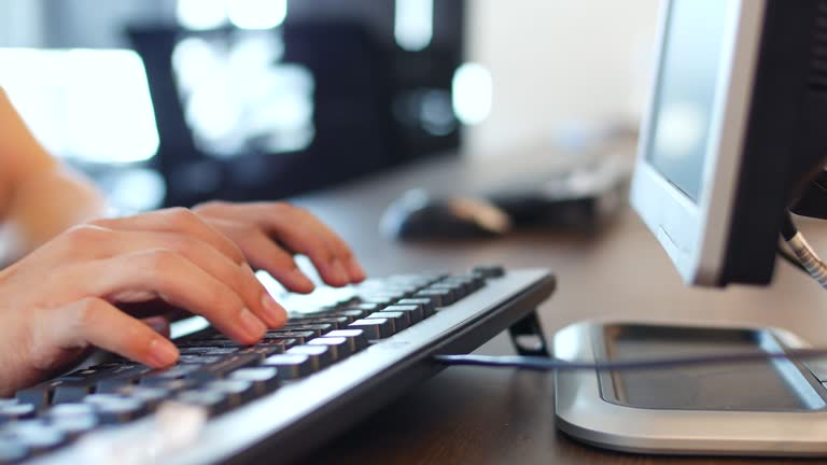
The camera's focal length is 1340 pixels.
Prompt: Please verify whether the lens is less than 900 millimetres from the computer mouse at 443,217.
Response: No.

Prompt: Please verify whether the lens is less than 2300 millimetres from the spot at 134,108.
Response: Yes.

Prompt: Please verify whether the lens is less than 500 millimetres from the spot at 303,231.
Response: No.

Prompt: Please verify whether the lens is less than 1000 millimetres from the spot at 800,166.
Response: Yes.

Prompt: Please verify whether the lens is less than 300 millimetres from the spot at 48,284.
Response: No.

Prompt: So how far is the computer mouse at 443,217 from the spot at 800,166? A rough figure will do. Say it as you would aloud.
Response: Five hundred twenty-three millimetres.

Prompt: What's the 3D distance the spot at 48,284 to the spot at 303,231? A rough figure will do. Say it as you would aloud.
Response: One hundred eighty millimetres.

